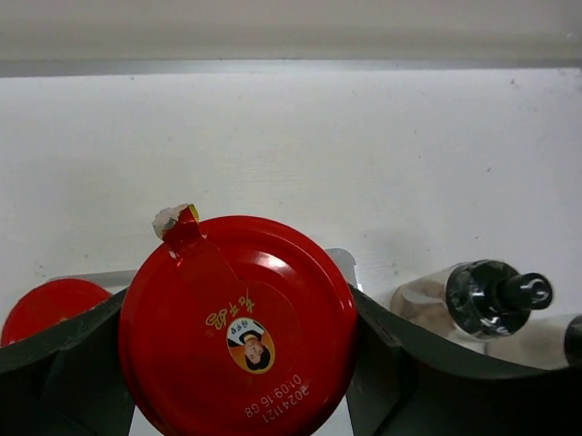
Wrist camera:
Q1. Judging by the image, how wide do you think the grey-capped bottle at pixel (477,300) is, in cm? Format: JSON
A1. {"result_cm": 6.0}

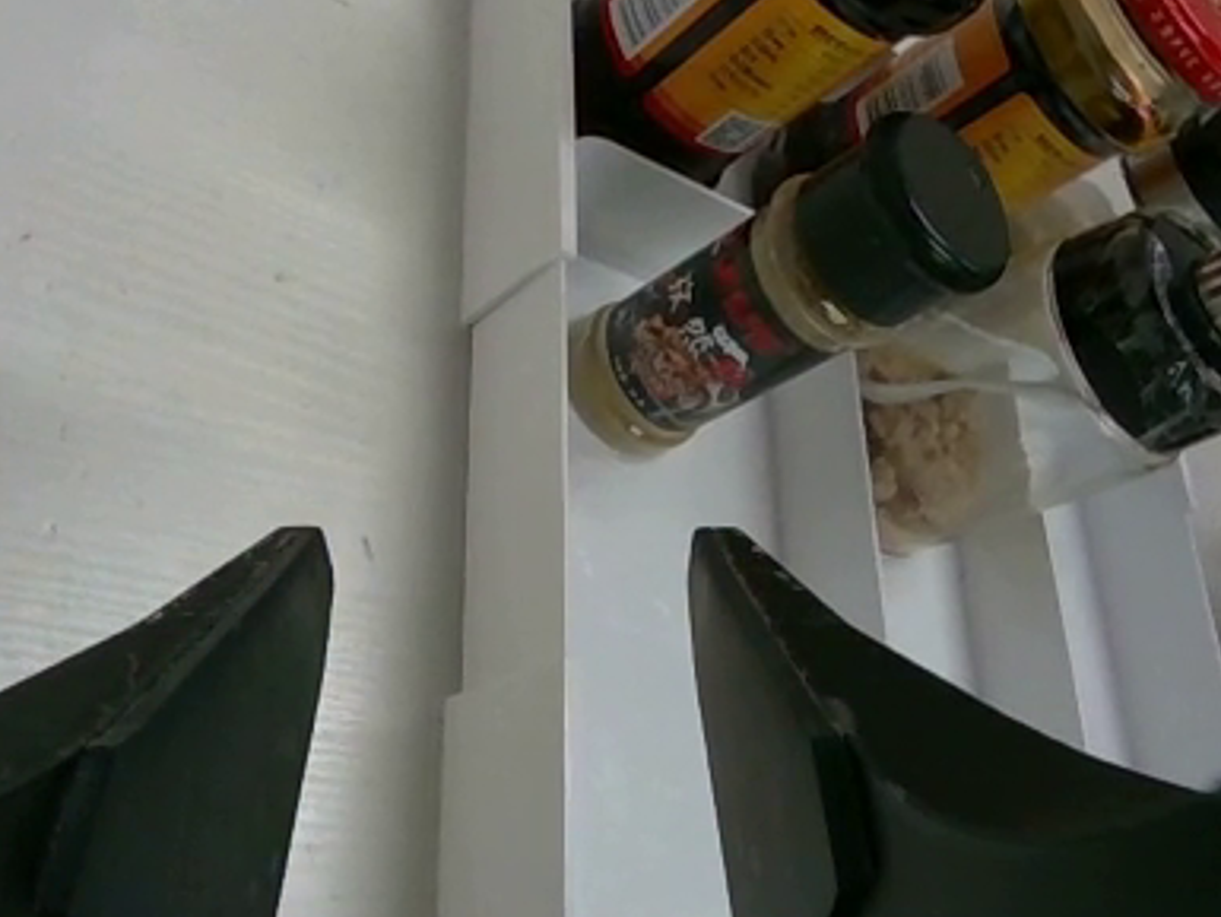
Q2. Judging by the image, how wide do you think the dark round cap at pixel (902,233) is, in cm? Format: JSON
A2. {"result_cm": 4.3}

